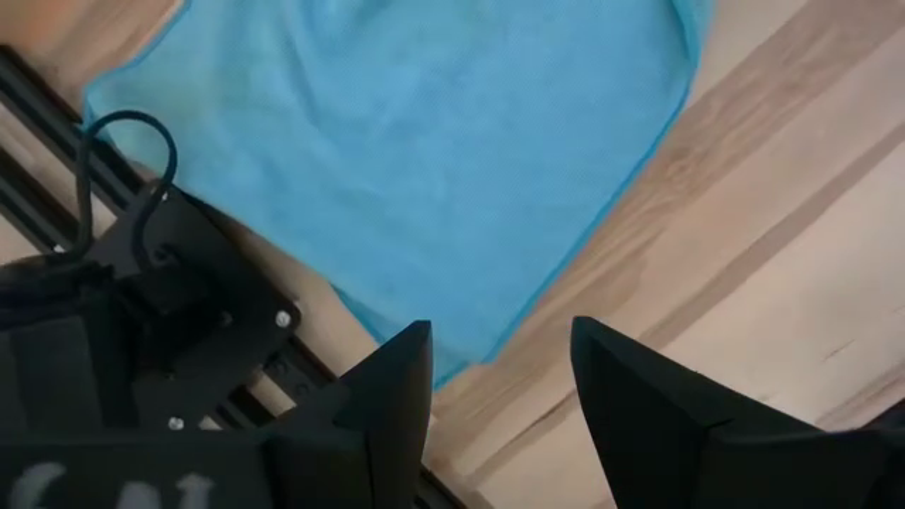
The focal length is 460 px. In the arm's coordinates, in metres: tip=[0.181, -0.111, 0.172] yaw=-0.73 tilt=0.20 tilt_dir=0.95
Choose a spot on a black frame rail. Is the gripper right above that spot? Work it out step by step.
Black frame rail: pixel (33, 209)
Spot straight below the gripper: (480, 246)
Offset right in the picture ≈ -0.288 m
Offset up in the picture ≈ 0.025 m
Picture right, in the arm's axes = (cos(yaw), sin(yaw)) = (cos(-0.73), sin(-0.73)) = (0.745, -0.667)
Picture up, in the arm's axes = (-sin(yaw), cos(yaw)) = (0.667, 0.745)
Move = offset right × picture right + offset up × picture up = -0.288 × (0.745, -0.667) + 0.025 × (0.667, 0.745) = (-0.198, 0.211) m
Goal = tip + move = (0.181, -0.111) + (-0.198, 0.211) = (-0.017, 0.100) m
Length of the move = √((-0.198)² + 0.211²) = 0.289 m
Lined up (within 0.02 m)? 0.289 ≥ 0.02, so no
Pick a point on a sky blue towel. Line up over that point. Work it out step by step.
Sky blue towel: pixel (422, 135)
Spot straight below the gripper: (480, 246)
Offset right in the picture ≈ -0.037 m
Offset up in the picture ≈ 0.069 m
Picture right, in the arm's axes = (cos(yaw), sin(yaw)) = (cos(-0.73), sin(-0.73)) = (0.745, -0.667)
Picture up, in the arm's axes = (-sin(yaw), cos(yaw)) = (0.667, 0.745)
Move = offset right × picture right + offset up × picture up = -0.037 × (0.745, -0.667) + 0.069 × (0.667, 0.745) = (0.018, 0.076) m
Goal = tip + move = (0.181, -0.111) + (0.018, 0.076) = (0.199, -0.035) m
Length of the move = √(0.018² + 0.076²) = 0.078 m
Lined up before moving (within 0.02 m)? 0.078 ≥ 0.02, so no
